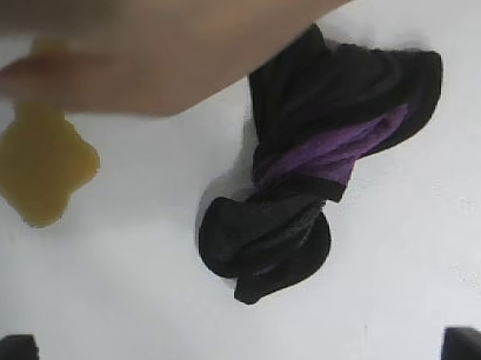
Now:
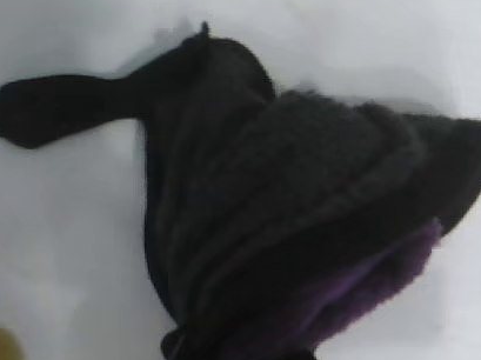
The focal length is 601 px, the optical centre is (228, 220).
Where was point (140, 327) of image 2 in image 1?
[158, 151]
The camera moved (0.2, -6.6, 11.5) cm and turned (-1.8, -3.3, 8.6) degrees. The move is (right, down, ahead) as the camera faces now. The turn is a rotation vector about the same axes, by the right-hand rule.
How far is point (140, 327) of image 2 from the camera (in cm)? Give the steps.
Match in image 1: (158, 151)
Lens distortion: small
Corrected for the turn = (158, 151) rotated by (1.8, 3.3, -8.6) degrees = (182, 141)
Parallax in y = 141 − 327 = -186 px
Pixels from centre = 141 − 220 = -79 px
Depth = (focal length × move down − pixels from centre × move ahead) / parallax = (601 × (-6.6) − (-79) × 11.5) / (-186) = (-3966.6 − (-908.5)) / (-186) = -3058.1 / (-186) = 16.4 cm
